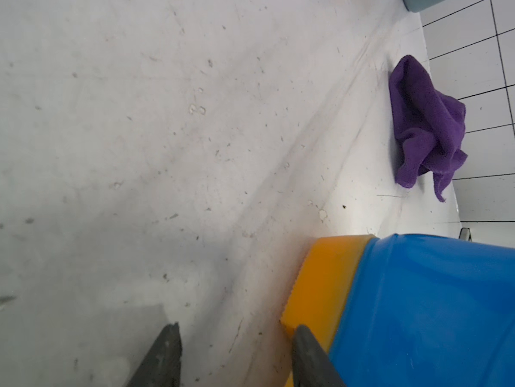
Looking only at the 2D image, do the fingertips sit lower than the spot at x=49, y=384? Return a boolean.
false
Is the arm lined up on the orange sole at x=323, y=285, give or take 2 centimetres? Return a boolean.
false
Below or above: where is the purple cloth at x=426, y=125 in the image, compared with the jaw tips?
above
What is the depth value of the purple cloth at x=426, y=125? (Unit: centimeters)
29.4
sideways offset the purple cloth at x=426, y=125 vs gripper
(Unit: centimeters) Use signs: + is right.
+20.9
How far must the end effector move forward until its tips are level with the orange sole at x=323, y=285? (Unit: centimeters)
3.1
